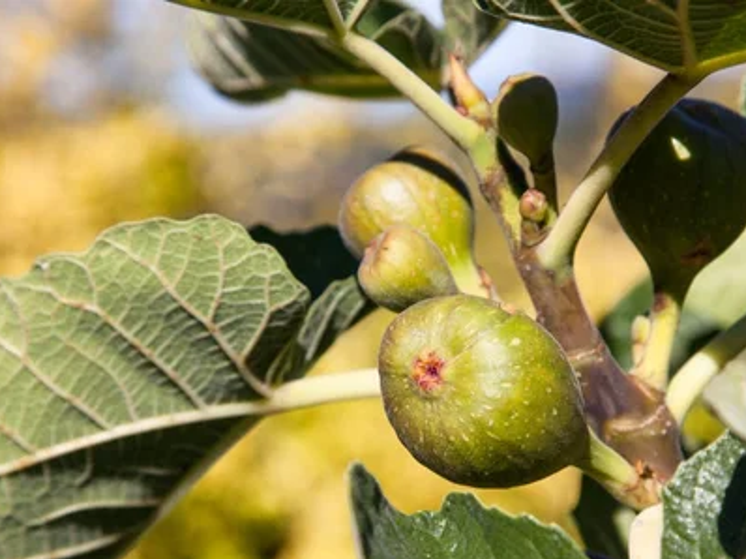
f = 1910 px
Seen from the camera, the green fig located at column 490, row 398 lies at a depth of 33.8 centimetres.
